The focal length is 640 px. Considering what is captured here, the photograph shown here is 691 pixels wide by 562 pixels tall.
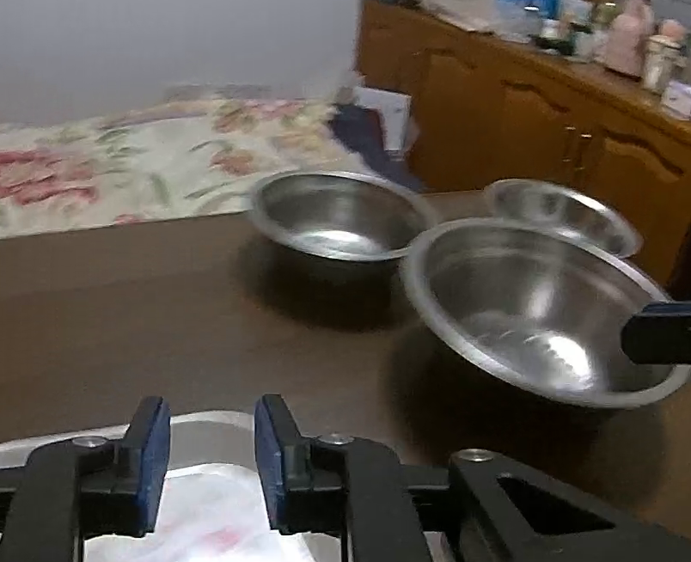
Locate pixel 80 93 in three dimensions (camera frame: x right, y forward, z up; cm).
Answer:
(-87.1, 195.4, 63.5)

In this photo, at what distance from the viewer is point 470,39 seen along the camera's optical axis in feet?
5.967

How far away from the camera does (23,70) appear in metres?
1.810

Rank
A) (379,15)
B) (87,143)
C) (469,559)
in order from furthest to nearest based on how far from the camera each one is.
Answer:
(379,15) → (87,143) → (469,559)

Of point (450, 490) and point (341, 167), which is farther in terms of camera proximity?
point (341, 167)

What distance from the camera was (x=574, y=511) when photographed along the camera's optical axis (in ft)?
0.279

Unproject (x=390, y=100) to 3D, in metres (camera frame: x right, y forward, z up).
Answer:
(0.169, 2.163, 0.620)

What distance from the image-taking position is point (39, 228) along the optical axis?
909mm

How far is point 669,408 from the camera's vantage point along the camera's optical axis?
368mm

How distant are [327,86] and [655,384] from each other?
2.250 metres

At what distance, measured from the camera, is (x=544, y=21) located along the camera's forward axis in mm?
1797

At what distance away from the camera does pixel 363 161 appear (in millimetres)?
1371

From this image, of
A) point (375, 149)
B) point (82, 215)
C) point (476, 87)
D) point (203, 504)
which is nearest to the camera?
point (203, 504)

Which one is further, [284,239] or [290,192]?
[290,192]

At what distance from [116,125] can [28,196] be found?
398mm

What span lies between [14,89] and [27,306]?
184.3cm

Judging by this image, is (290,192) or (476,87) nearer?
(290,192)

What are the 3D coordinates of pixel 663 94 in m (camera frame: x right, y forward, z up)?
(0.851, 1.478, 0.466)

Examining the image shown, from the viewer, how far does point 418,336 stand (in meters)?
0.388

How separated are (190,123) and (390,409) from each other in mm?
1193

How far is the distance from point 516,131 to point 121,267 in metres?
1.523

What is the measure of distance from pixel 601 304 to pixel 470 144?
5.205 feet

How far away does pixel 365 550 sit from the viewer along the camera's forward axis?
73mm
